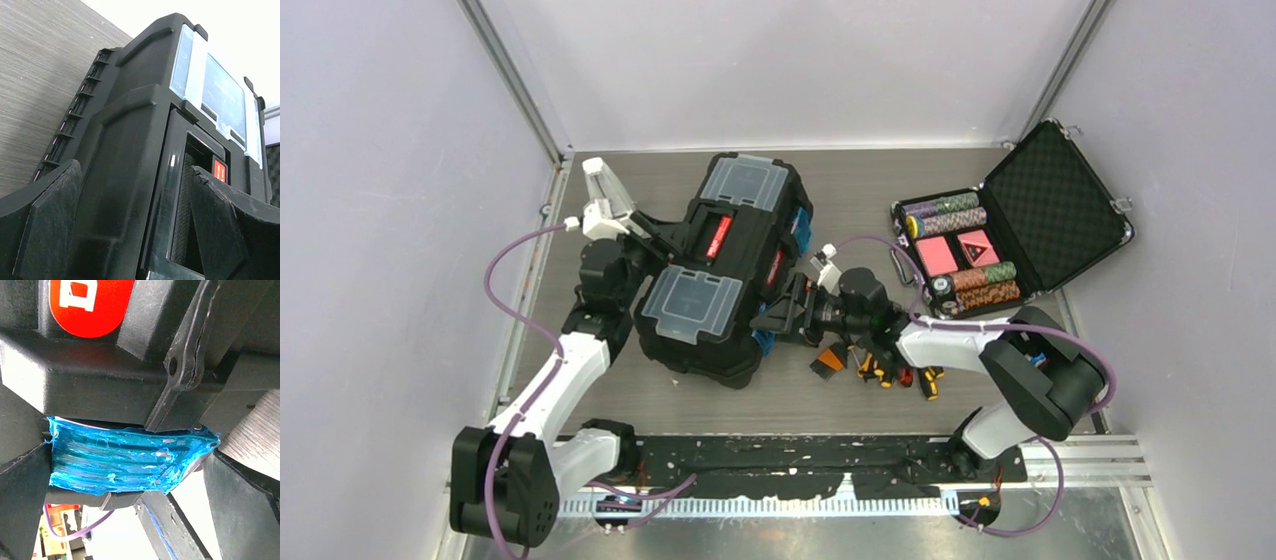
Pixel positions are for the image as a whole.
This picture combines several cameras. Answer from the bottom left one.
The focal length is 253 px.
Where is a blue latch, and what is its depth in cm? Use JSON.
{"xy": [117, 455], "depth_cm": 12.6}
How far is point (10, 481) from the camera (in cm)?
9.2
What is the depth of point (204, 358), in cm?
10.0
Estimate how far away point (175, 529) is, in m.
0.324
